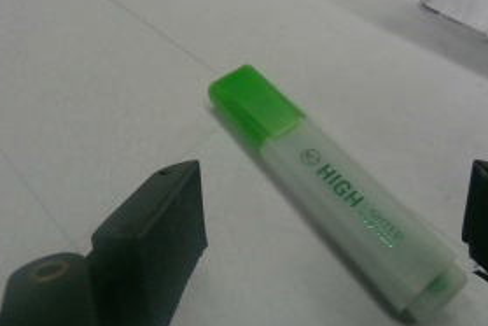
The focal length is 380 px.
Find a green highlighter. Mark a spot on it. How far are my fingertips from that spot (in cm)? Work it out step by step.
Where the fingertips would meet: pixel (330, 184), depth: about 11.2 cm
Green highlighter: pixel (341, 204), depth: about 12.9 cm
Forward = object depth - fingertip depth = 12.9 - 11.2 = 1.7 cm
Right of the fingertips: about 0.5 cm
Down from the fingertips: about 0.8 cm
Total distance = sqrt(forward^2 + right^2 + down^2) = sqrt(1.7^2 + 0.5^2 + 0.8^2) = 1.9 cm
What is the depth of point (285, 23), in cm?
20.5
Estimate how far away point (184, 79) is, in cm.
18.5
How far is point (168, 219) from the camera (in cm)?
7.6
